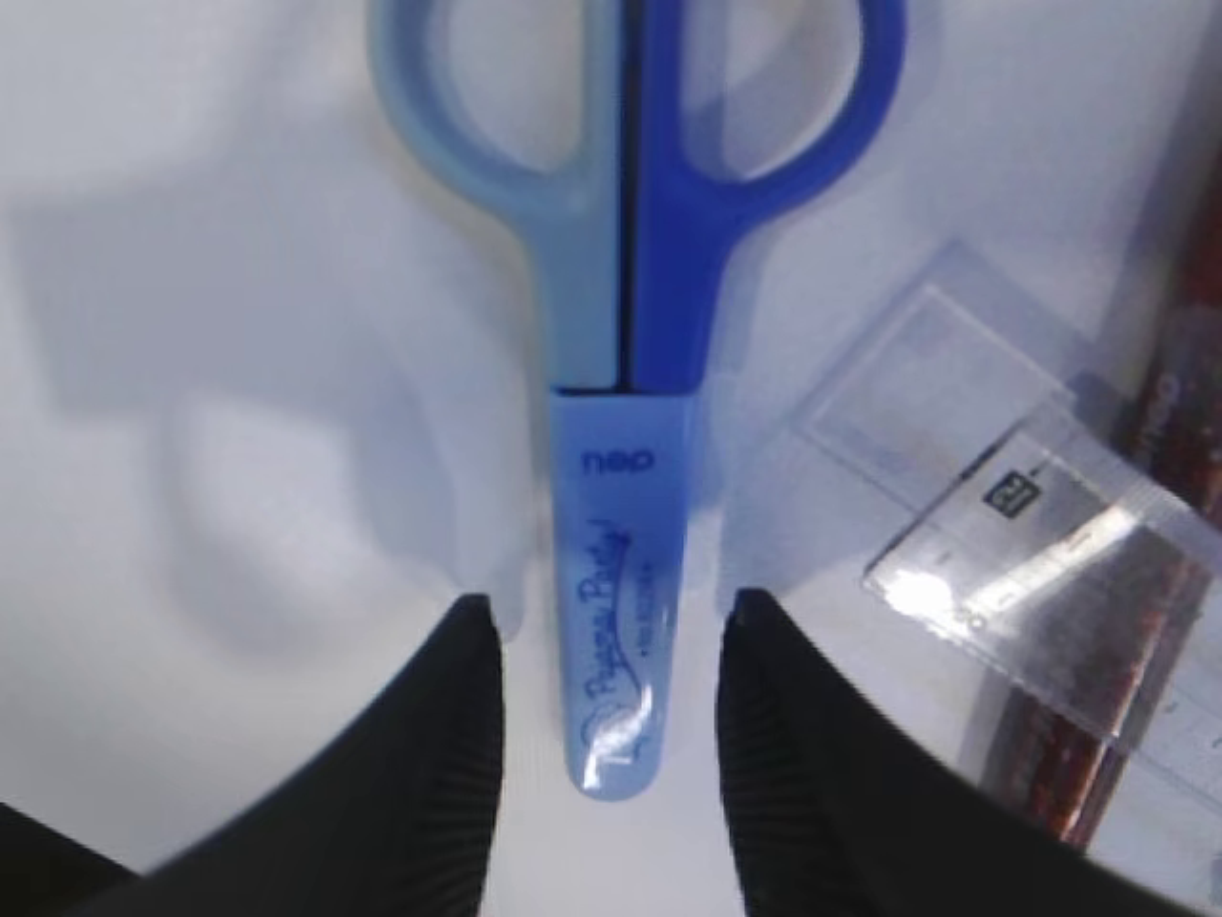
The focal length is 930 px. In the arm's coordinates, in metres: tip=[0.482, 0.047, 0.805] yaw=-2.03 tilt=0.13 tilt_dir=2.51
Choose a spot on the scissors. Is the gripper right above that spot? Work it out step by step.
Scissors: at (621, 423)
Going straight down, the gripper lands at: (605, 611)
Offset right in the picture ≈ 0.001 m
Offset up in the picture ≈ 0.027 m
Picture right, in the arm's axes = (cos(yaw), sin(yaw)) = (cos(-2.03), sin(-2.03)) = (-0.443, -0.896)
Picture up, in the arm's axes = (-sin(yaw), cos(yaw)) = (0.896, -0.443)
Move = offset right × picture right + offset up × picture up = 0.001 × (-0.443, -0.896) + 0.027 × (0.896, -0.443) = (0.024, -0.013) m
Target = tip + move = (0.482, 0.047) + (0.024, -0.013) = (0.506, 0.034) m
Distance to move = √(0.024² + (-0.013)²) = 0.027 m
Lined up (within 0.02 m)? 0.027 ≥ 0.02, so no
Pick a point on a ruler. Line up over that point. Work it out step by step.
Ruler: at (1041, 554)
Going straight down, the gripper lands at: (605, 611)
Offset right in the picture ≈ 0.051 m
Offset up in the picture ≈ 0.015 m
Picture right, in the arm's axes = (cos(yaw), sin(yaw)) = (cos(-2.03), sin(-2.03)) = (-0.443, -0.896)
Picture up, in the arm's axes = (-sin(yaw), cos(yaw)) = (0.896, -0.443)
Move = offset right × picture right + offset up × picture up = 0.051 × (-0.443, -0.896) + 0.015 × (0.896, -0.443) = (-0.009, -0.052) m
Target = tip + move = (0.482, 0.047) + (-0.009, -0.052) = (0.473, -0.005) m
Distance to move = √((-0.009)² + (-0.052)²) = 0.053 m
Already lined up (within 0.02 m)? 0.053 ≥ 0.02, so no
